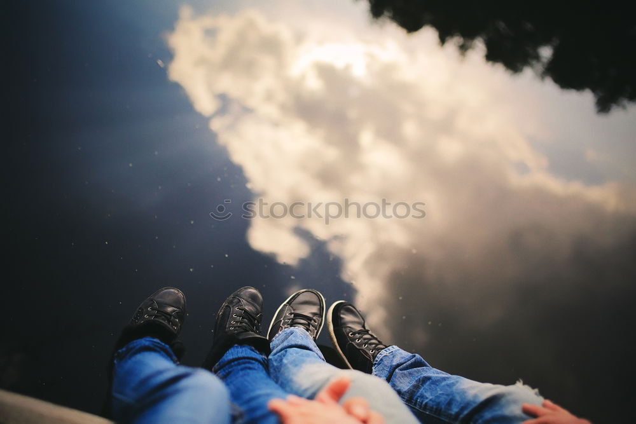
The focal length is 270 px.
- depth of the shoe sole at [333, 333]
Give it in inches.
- 21.7 inches
